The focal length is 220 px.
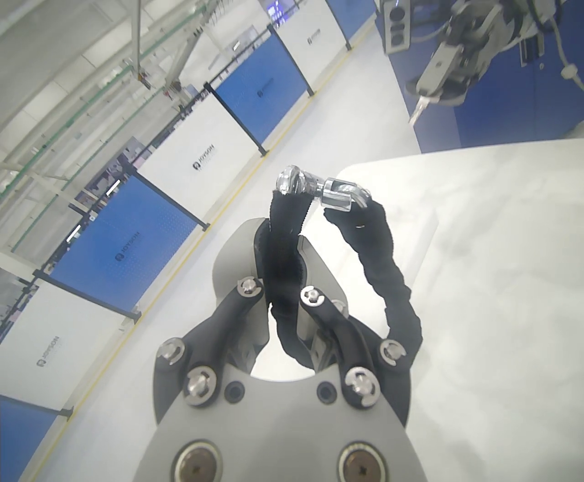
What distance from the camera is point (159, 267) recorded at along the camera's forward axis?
2.89m

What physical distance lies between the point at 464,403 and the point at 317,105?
3.87 metres

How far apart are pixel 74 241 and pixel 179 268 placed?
1.15 m

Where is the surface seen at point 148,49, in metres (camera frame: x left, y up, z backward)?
(2.599, 3.725, -3.936)

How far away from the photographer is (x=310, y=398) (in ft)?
0.19

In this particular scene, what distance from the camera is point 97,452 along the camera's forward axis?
1.68 meters

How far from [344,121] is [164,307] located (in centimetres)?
298.2

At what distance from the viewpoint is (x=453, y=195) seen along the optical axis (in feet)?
1.40

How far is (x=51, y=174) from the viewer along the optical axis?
3.76 meters

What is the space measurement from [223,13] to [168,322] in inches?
218.73

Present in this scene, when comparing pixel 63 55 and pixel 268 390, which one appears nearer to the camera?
pixel 268 390

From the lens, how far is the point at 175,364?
6.7 centimetres

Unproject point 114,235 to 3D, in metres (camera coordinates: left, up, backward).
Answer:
(1.989, 0.076, -2.512)

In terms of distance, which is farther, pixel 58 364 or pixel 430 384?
pixel 58 364

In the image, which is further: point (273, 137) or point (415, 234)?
point (273, 137)

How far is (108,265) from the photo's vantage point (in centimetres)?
253.3

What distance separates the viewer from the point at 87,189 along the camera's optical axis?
3.80m
